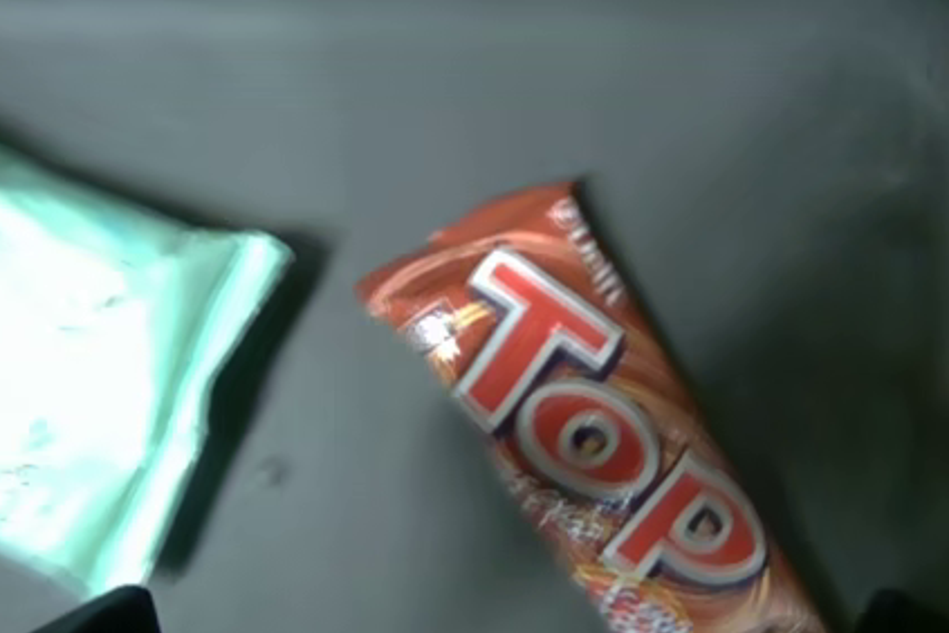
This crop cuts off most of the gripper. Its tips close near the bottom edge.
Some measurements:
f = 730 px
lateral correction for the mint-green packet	left
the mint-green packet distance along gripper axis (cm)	5.9
